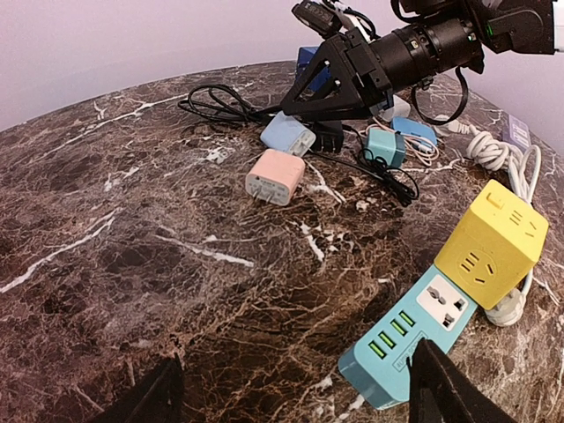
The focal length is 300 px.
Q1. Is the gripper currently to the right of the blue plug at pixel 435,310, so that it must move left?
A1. no

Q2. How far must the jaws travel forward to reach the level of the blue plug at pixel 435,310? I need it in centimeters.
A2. 7.3

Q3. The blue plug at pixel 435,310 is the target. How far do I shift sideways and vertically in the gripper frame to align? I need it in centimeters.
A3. 10.5 right / 4.5 down

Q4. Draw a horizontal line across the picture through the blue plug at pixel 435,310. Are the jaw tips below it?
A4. yes

